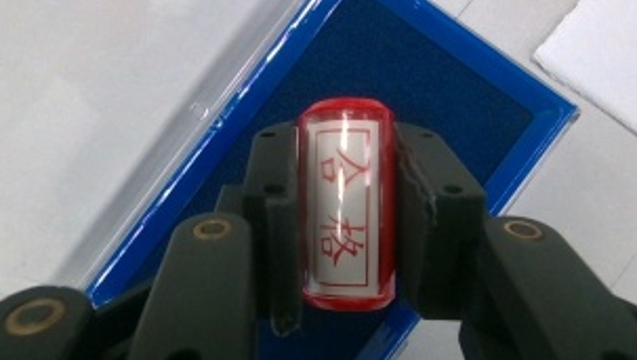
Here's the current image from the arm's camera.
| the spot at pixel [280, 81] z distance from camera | 138 mm |
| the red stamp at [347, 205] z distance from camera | 101 mm |
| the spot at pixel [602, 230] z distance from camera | 146 mm |
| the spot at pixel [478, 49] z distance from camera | 136 mm |
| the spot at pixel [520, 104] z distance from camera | 135 mm |
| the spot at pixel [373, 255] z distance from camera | 101 mm |
